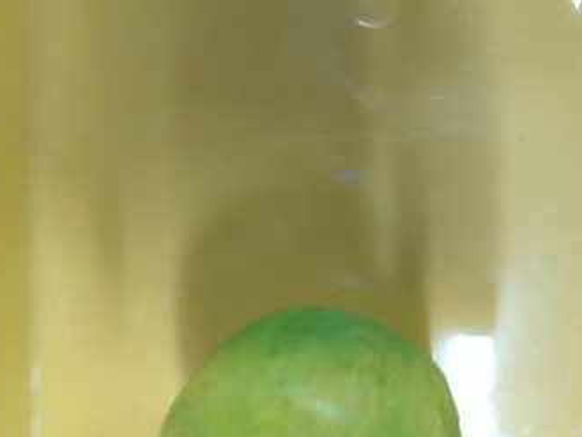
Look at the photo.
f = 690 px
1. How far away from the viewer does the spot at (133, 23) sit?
Roughly 21.4 cm.
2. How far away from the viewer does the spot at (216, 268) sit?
Roughly 21.7 cm.
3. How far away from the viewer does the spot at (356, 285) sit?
Roughly 21.2 cm.
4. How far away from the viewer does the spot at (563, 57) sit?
Roughly 19.9 cm.
